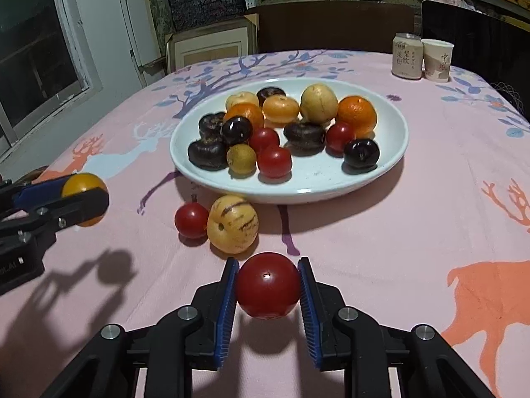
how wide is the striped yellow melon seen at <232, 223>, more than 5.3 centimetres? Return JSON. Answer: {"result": false}
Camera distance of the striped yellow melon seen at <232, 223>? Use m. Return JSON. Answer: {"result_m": 0.169}
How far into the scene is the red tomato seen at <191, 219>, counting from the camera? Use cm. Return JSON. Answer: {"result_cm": 19.2}
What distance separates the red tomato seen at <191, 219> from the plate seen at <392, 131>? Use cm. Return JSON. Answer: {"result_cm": 21.5}
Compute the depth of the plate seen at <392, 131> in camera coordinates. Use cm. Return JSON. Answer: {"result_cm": 24.4}
